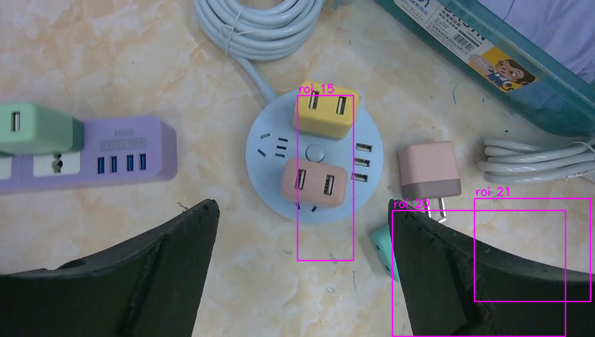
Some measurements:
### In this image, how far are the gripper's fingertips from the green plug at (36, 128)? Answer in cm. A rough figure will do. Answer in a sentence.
The green plug at (36, 128) lies roughly 17 centimetres from the fingertips.

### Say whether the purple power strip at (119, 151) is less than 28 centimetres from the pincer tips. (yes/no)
yes

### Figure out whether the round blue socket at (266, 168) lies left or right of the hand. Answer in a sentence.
To bring the tool in line with the round blue socket at (266, 168), nudge it left.

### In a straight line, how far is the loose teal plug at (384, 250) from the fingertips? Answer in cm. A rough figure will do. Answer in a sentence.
Right now, the loose teal plug at (384, 250) is 11 centimetres from the gripper tips.

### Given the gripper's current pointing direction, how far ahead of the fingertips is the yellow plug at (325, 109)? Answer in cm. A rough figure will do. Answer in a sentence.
The forward offset of the yellow plug at (325, 109) from the gripper's fingertips along the approach axis is 7 centimetres.

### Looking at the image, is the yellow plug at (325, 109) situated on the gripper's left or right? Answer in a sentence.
The yellow plug at (325, 109) lies to the gripper's right.

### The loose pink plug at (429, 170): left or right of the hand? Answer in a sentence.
Measured against the claw, the loose pink plug at (429, 170) lies right.

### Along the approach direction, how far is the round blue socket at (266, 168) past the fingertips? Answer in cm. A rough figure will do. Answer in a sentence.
The round blue socket at (266, 168) lies ahead of the gripper tips, along the gripper axis, by 7 centimetres.

